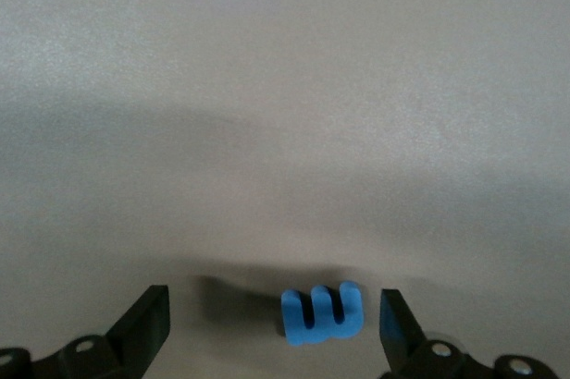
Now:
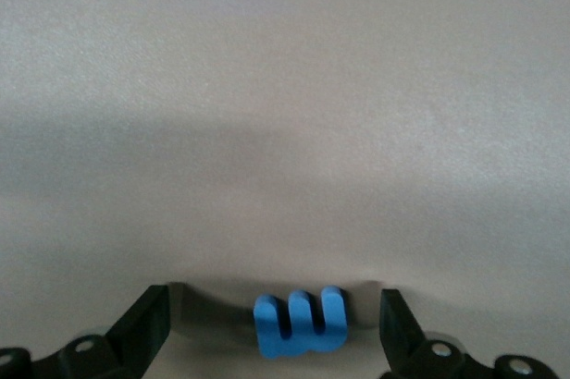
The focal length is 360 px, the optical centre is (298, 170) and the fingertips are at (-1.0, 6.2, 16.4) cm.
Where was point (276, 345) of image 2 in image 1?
[300, 333]
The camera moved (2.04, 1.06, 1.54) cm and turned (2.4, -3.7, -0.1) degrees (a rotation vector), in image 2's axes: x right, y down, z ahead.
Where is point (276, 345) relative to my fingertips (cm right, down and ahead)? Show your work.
Match in image 1: (300, 333)
Lens distortion: small
Without the rotation = (300, 333) rotated by (-2.4, 3.7, 0.1) degrees = (323, 352)
Disparity in x = 323 - 276 = 47 px
Pixels from centre = 323 - 298 = 25 px
Depth = (focal length · move right - pixels from centre · move ahead) / disparity = (360 · 2.04 - 25 · 1.54) / 47 = (734.4 - 38.5) / 47 = 695.9 / 47 = 14.8 cm
Right of the camera = (x - centre x) · depth / focal length = (276 - 298) · 14.8 / 360 = -0.9 cm
Down from the camera = (y - centre y) · depth / focal length = (345 - 170) · 14.8 / 360 = 7.2 cm
From the fingertips = (right, down, depth) - fingertips = (-0.9, 7.2, 14.8) - (-1.0, 6.2, 16.4) = (0.1, 1.0, -1.6) cm
Between the fingers? yes
